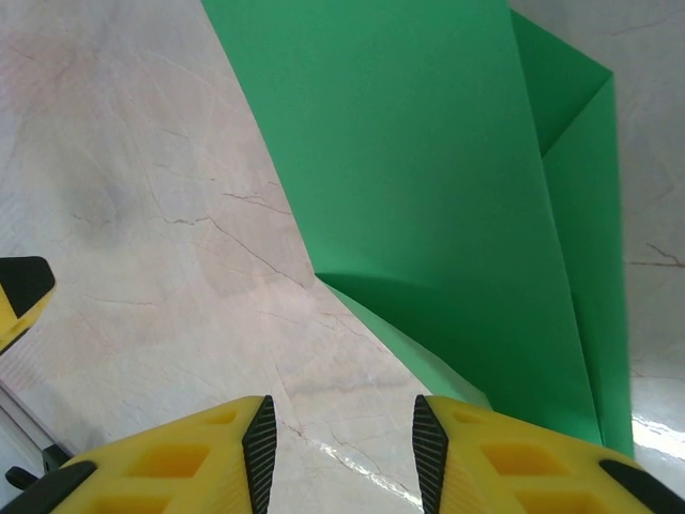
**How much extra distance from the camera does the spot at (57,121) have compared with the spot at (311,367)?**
0.088 m.

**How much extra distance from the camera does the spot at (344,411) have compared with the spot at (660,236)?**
0.068 m.

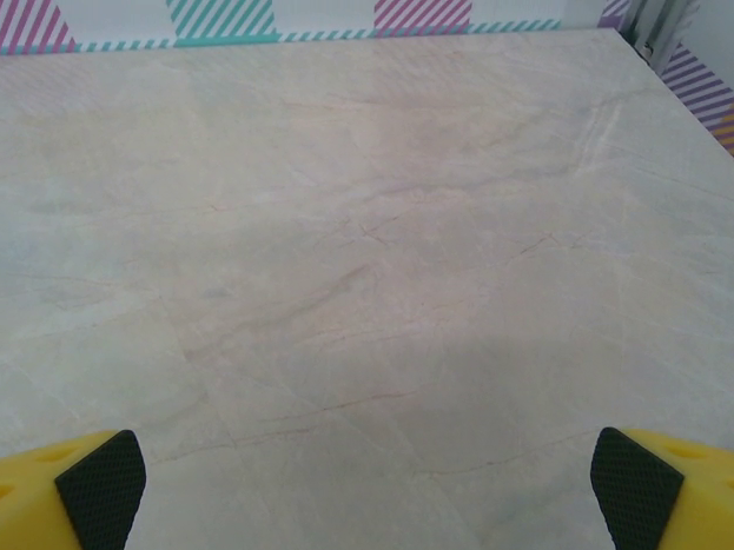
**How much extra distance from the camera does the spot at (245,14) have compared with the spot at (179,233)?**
0.141 m.

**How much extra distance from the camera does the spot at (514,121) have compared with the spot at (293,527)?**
0.157 m.

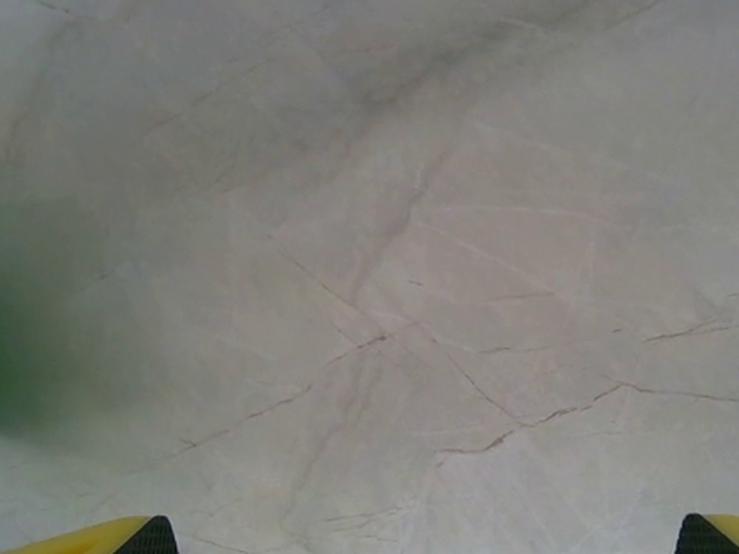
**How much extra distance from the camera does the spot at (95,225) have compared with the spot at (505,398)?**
0.066 m.

